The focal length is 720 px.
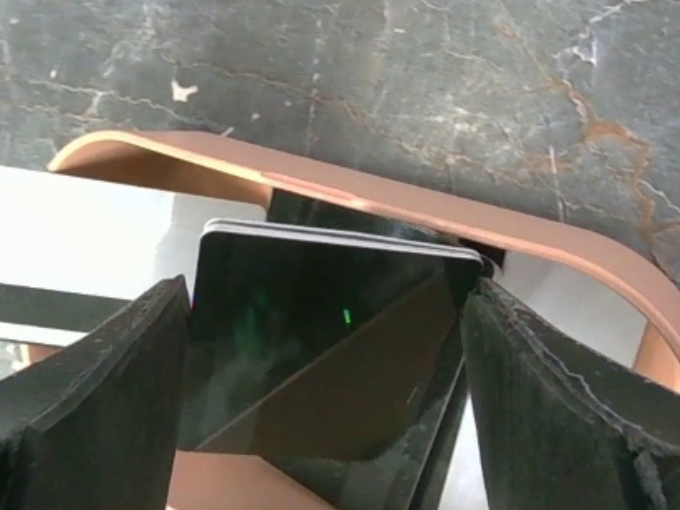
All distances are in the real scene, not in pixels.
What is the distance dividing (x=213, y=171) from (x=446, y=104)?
73 mm

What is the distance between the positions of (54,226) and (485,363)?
140 millimetres

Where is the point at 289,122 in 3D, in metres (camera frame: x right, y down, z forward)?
(-0.015, -0.040, 0.216)

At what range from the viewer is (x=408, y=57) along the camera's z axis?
0.194m

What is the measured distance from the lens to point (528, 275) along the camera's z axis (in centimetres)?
17.7

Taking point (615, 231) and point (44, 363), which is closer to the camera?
point (44, 363)

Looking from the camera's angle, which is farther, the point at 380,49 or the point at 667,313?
the point at 380,49

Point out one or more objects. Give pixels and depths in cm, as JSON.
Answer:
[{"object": "dark glossy card", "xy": [299, 393], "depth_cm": 16.9}, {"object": "pink tray", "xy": [565, 251], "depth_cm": 14.1}, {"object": "white striped card", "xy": [55, 251], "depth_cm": 21.3}]

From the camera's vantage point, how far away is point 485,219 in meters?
0.157

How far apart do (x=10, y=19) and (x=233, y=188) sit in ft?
0.431

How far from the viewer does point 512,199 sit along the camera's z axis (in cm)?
18.6

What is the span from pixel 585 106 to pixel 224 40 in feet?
0.370

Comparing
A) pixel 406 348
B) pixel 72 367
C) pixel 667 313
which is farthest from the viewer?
pixel 406 348

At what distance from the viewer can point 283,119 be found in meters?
0.217

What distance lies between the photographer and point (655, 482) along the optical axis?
6.2cm

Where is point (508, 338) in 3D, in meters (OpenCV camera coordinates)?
(0.026, 0.013, 0.111)

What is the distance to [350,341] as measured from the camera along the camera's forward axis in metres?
0.158

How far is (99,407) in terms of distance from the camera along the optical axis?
90 mm
